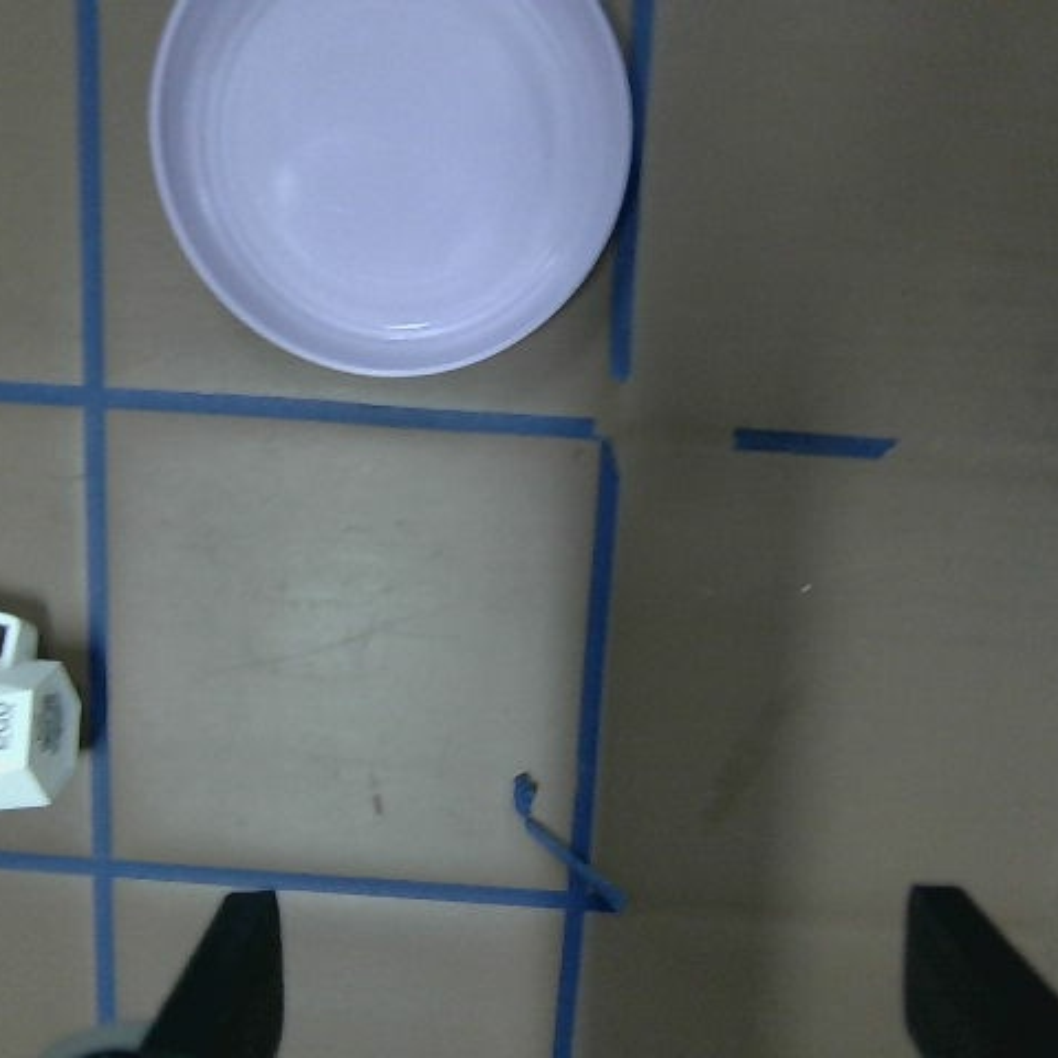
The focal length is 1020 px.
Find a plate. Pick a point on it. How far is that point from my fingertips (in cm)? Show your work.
Where the fingertips would meet: pixel (598, 899), depth ~ 16.0 cm
Plate: pixel (393, 175), depth ~ 44.8 cm
Ahead = object depth - fingertip depth = 44.8 - 16.0 = 28.8 cm
Right of the fingertips ~ -6.9 cm
Down from the fingertips ~ -21.3 cm
Distance = sqrt(ahead**2 + right**2 + down**2) = sqrt(28.8**2 + (-6.9)**2 + (-21.3)**2) = 36.5 cm
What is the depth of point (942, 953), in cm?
13.3
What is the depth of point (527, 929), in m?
0.52
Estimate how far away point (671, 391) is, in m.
0.47
